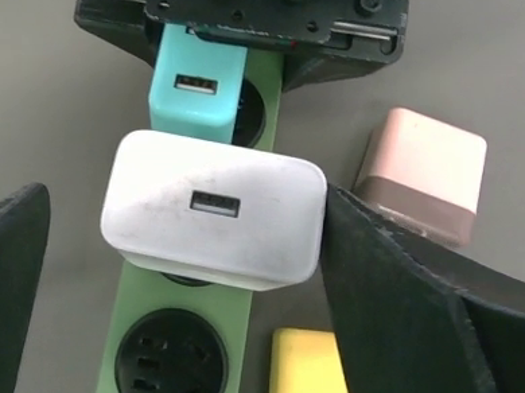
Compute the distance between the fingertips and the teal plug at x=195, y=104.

2.6 cm

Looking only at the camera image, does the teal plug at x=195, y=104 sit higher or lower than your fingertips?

Higher

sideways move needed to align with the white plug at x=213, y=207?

Right by 0.8 cm

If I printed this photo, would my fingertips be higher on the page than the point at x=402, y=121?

No

